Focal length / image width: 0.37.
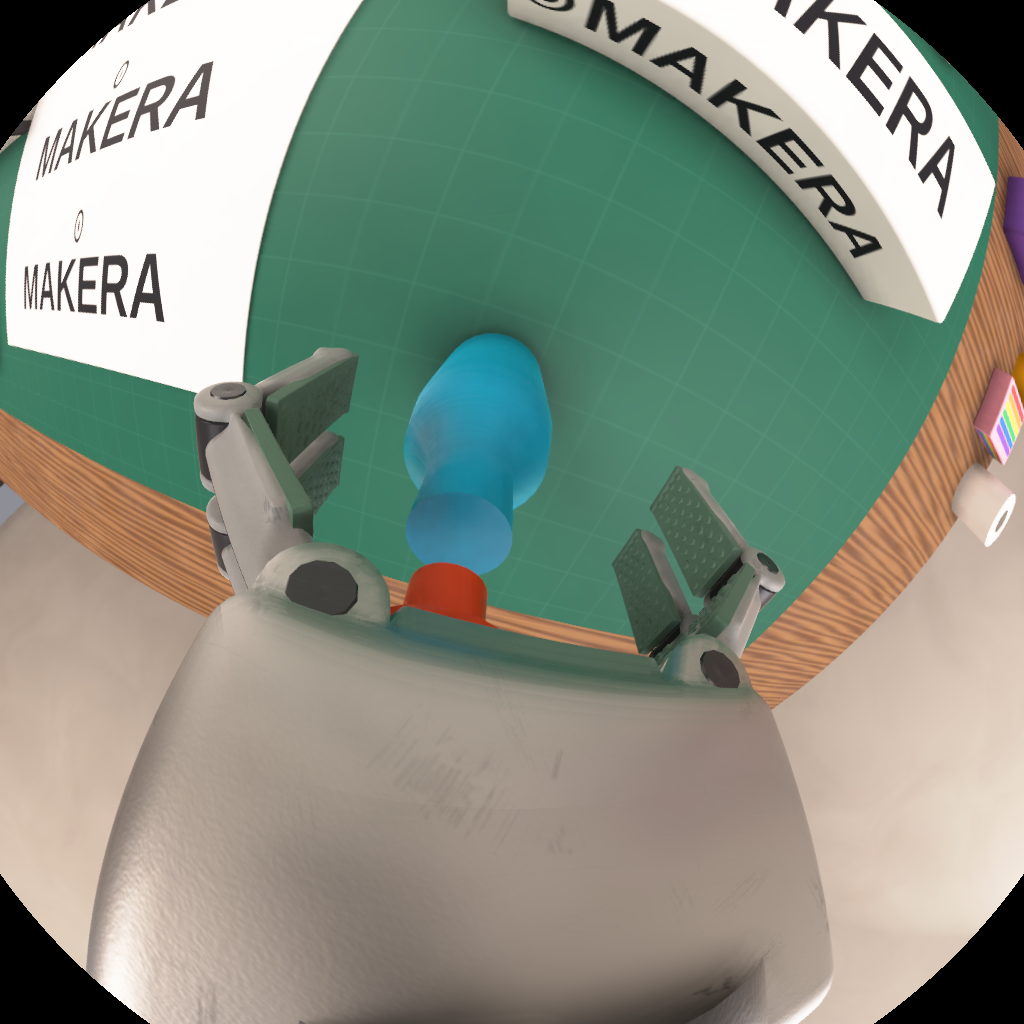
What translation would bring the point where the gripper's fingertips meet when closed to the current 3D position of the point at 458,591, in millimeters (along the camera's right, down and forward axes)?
(-9, 31, -47)

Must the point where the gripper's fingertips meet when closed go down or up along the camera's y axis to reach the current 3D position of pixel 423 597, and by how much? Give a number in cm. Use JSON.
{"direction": "down", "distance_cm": 3.2}

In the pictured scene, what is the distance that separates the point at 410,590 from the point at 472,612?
0.016 metres

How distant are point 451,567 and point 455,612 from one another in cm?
2.1

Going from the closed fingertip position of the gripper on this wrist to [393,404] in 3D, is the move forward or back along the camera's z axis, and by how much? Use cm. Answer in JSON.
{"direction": "forward", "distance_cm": 13.2}

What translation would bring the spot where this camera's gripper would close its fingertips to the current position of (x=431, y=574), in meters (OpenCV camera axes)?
(-0.015, 0.028, -0.044)

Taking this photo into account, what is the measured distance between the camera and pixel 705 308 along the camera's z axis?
0.699 feet

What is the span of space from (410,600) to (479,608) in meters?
0.015

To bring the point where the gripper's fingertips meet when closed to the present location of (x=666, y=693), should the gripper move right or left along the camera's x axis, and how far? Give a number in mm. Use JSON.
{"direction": "right", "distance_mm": 22}

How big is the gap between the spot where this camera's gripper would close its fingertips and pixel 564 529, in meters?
0.204

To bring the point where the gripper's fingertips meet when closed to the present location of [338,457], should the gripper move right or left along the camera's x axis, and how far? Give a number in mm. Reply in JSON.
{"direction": "left", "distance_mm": 56}

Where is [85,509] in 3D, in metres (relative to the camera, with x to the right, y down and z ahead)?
(-0.692, -0.004, 0.328)

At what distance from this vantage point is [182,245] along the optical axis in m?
0.165

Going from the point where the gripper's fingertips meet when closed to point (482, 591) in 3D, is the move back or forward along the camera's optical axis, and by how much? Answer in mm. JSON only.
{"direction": "back", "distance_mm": 41}

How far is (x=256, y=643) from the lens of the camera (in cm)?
2.7

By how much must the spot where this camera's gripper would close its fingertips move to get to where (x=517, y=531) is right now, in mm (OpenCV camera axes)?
(8, 31, 198)

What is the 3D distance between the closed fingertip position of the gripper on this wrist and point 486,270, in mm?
161

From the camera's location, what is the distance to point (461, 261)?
0.203 metres

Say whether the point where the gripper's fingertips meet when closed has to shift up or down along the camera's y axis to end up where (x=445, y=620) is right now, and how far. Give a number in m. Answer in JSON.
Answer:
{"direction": "down", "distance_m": 0.027}

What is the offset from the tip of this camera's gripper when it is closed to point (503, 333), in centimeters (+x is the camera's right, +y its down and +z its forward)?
(-0.3, -10.5, 10.3)
